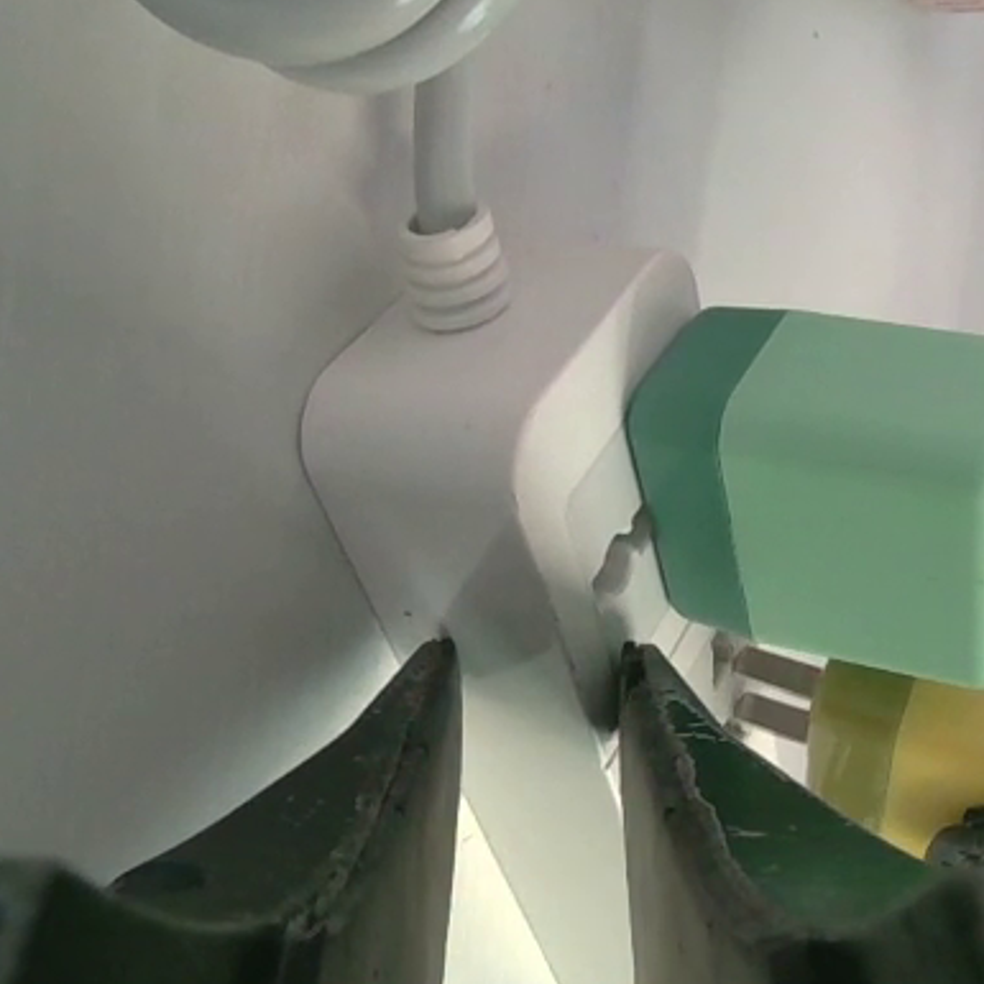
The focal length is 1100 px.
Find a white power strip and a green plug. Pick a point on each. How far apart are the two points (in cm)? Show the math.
White power strip: at (466, 440), depth ≈ 12.0 cm
Green plug: at (834, 435), depth ≈ 12.2 cm
Offset across the image ≈ 4.1 cm
Depth offset = 12.2 − 12.0 = 0.2 cm
Distance = √(offset across the image² + depth offset²) = √(4.1² + 0.2²) = 4.1 cm
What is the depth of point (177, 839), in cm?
12.4
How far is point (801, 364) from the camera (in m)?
0.130
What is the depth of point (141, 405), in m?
0.110
